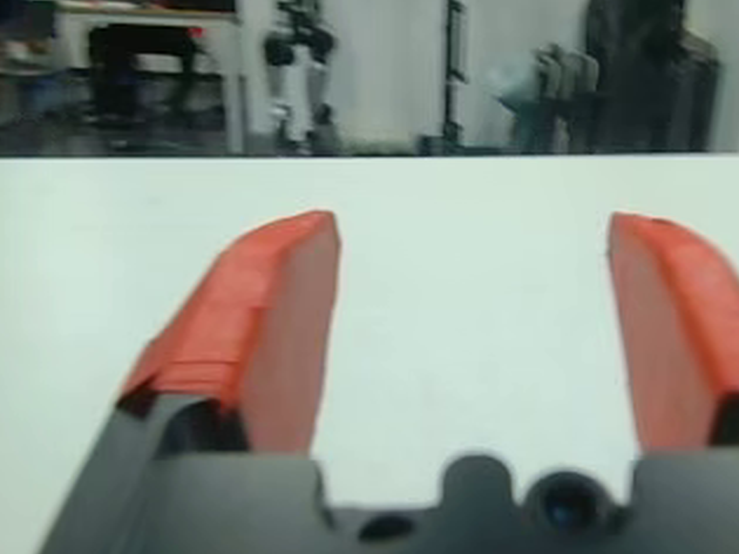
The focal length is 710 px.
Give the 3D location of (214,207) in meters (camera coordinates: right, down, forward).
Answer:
(-0.106, -0.048, 0.518)

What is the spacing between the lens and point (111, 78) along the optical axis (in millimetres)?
3045

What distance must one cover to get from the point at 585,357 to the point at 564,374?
22 mm

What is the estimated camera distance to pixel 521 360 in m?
0.319

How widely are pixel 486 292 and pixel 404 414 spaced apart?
13.2 centimetres

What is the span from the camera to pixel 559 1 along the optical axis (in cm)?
298.1

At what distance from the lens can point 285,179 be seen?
581 millimetres

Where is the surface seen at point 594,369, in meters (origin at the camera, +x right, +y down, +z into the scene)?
(0.103, 0.043, 0.313)

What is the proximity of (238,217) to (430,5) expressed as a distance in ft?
8.951

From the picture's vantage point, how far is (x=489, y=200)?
0.550 m

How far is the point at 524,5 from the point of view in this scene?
299.2cm

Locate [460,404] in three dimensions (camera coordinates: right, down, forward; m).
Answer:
(0.037, 0.052, 0.283)

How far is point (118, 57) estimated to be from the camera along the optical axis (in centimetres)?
304.7

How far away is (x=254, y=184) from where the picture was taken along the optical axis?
565 millimetres

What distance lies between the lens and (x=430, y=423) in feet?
0.891
